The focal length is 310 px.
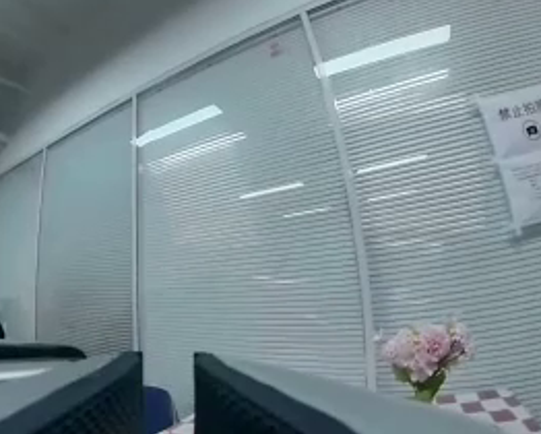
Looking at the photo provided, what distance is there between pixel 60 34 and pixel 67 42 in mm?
182

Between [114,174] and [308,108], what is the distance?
1176mm

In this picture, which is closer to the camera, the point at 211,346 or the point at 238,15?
the point at 211,346

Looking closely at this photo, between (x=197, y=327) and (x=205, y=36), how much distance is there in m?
1.543

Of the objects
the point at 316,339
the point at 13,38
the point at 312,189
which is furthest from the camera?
the point at 13,38

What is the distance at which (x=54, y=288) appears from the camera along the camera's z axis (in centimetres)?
177.1

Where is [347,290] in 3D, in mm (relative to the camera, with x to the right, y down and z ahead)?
(284, 261, 1160)

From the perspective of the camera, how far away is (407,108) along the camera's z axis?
117.6 centimetres

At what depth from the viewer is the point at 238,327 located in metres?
1.277

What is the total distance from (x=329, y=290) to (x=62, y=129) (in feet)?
7.250

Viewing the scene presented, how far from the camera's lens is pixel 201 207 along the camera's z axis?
1.438 metres

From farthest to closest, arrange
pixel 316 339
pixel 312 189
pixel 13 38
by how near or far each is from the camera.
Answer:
pixel 13 38 → pixel 312 189 → pixel 316 339

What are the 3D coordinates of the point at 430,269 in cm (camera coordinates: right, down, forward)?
(54.8, 17.5, 107.5)

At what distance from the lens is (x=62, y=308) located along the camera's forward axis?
1.700 metres

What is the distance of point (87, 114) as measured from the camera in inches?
74.17

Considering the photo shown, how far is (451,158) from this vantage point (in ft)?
3.604

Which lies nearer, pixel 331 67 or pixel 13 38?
pixel 331 67

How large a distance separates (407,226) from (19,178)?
296.8 centimetres

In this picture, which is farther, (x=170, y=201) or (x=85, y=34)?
(x=85, y=34)

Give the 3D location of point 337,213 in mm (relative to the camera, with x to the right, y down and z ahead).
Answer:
(252, -11, 1215)

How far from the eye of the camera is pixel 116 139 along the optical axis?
1735 mm

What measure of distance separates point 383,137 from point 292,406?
4.095ft

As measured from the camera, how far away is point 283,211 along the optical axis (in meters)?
1.293
